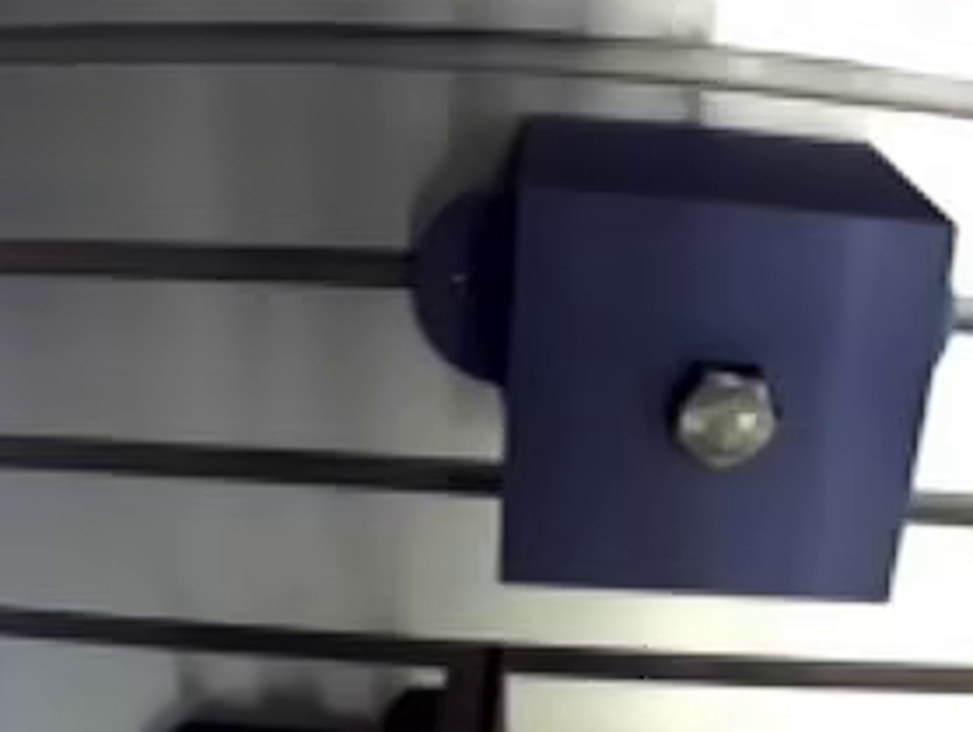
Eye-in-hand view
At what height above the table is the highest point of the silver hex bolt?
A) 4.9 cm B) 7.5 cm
B

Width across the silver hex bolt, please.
1.8 cm

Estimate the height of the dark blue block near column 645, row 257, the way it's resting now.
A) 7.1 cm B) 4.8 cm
A

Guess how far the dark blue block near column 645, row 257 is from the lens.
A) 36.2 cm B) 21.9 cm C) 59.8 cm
B

